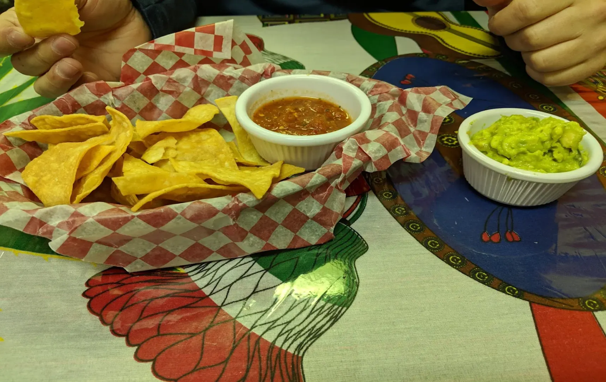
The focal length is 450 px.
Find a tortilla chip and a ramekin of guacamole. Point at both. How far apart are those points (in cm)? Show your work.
Tortilla chip: pixel (188, 193), depth ≈ 24.8 cm
Ramekin of guacamole: pixel (534, 144), depth ≈ 26.4 cm
Difference across the image ≈ 20.1 cm
Depth difference = 26.4 - 24.8 = 1.6 cm
Straight-line distance = √(difference across the image² + depth difference²) = √(20.1² + 1.6²) = 20.2 cm
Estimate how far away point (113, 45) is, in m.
0.36
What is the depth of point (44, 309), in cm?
23.2
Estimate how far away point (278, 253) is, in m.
0.26
